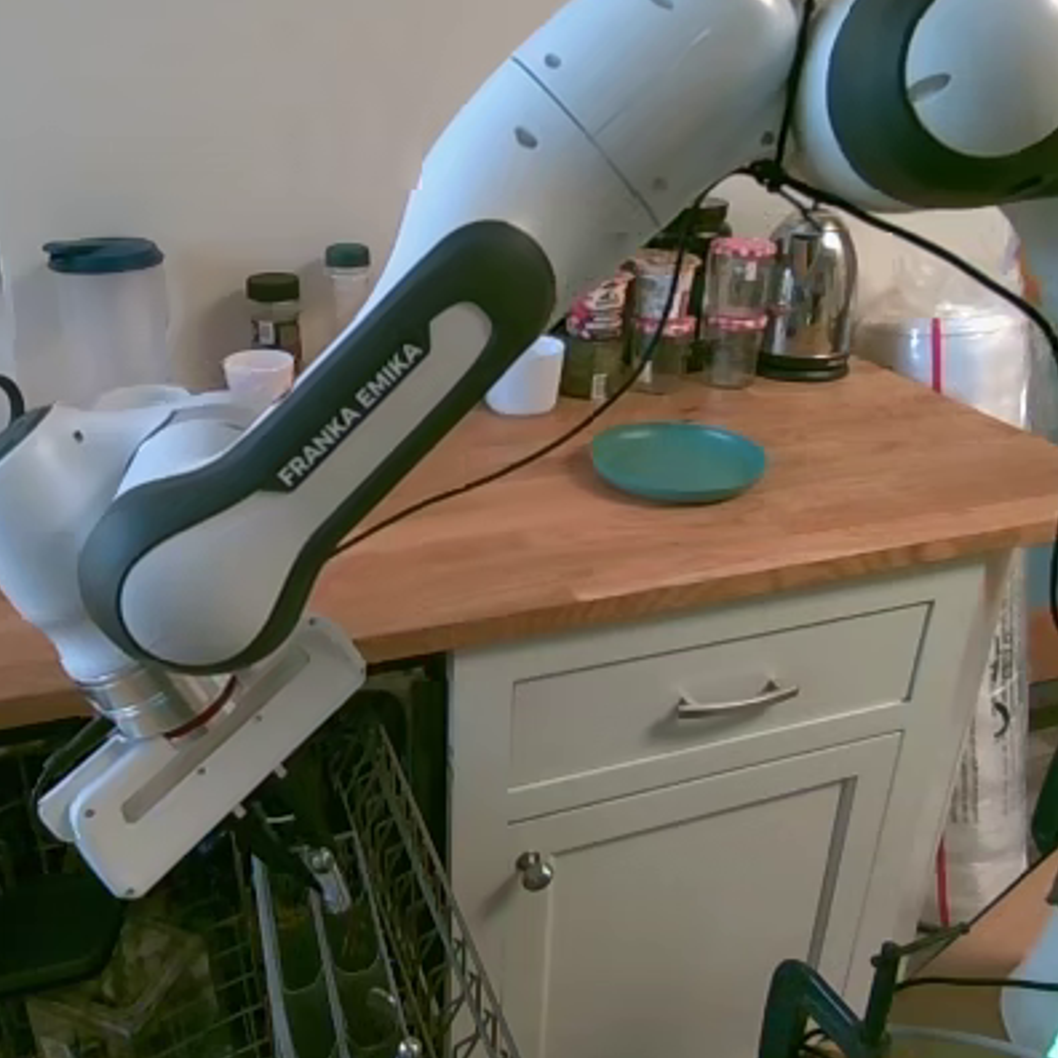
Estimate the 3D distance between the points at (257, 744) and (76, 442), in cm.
21.8
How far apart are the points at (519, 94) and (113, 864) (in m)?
0.46
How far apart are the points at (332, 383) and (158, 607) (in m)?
0.12
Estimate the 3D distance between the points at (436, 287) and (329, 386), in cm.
6.1
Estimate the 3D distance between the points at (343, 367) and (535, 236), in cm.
10.1
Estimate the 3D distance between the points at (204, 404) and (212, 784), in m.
0.23
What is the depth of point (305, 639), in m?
0.65
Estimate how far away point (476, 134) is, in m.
0.47
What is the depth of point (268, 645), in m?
0.48
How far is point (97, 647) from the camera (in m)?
0.56
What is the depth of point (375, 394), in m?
0.45
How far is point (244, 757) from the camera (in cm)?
63.5
